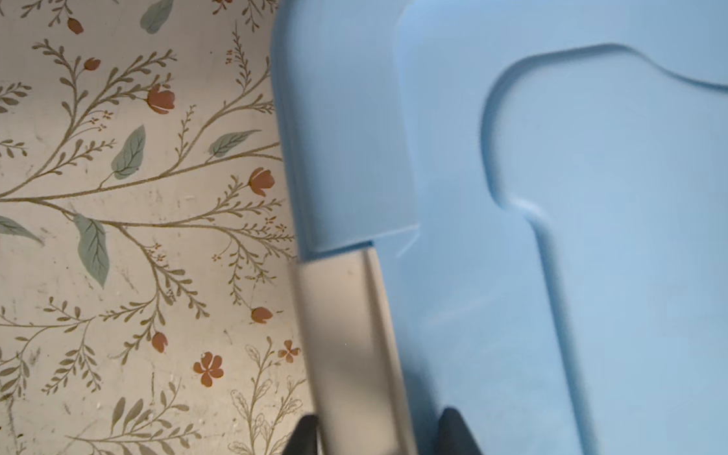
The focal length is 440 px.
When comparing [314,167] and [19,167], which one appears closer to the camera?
[314,167]

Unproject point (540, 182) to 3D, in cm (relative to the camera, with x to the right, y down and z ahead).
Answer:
(4.3, -1.0, 10.3)

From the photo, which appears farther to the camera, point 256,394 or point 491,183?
point 256,394

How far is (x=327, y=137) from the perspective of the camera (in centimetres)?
9.6

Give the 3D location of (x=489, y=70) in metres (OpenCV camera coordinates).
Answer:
(0.031, -0.036, 0.102)

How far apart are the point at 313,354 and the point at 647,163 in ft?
0.303

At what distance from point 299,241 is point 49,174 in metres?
0.226

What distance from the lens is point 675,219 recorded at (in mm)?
108

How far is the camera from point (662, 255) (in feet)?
0.352

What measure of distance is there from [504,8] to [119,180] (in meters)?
0.234

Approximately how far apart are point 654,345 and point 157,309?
24.2 centimetres

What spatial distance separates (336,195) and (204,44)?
215mm

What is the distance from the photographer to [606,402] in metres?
0.104

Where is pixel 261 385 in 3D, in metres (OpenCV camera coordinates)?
(-0.059, 0.085, 0.266)

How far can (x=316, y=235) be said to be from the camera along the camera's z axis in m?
0.096

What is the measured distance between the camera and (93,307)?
0.832ft

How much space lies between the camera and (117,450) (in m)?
0.255

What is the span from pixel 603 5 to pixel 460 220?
0.066 m

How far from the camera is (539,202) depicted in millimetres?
103

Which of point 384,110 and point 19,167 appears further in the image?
point 19,167

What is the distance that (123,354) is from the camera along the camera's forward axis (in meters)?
0.256
